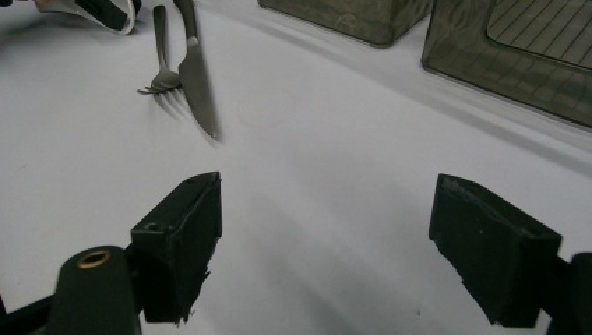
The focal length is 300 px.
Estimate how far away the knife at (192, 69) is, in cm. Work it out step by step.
Actual size ≈ 2.1 cm
Opposite edges: (178, 72), (204, 67)
Apparent size = √((204 - 178)² + (72 - 67)²) = 26 px
Depth = focal length · actual size / apparent size = 300 · 2.1 / 26 = 24.2 cm
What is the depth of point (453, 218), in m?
0.086
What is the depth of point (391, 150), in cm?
16.9
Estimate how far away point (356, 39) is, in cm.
23.8
